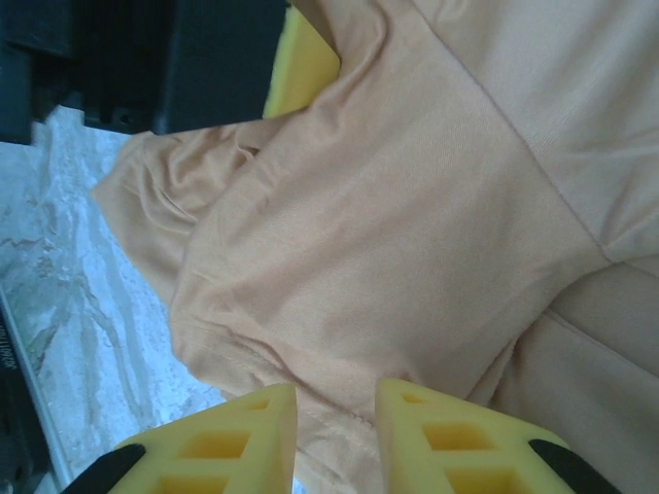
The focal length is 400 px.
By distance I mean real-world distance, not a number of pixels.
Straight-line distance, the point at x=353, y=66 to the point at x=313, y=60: 0.6 in.
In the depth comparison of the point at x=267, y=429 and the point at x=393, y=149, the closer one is the point at x=267, y=429.
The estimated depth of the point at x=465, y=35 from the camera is 5.1 in.
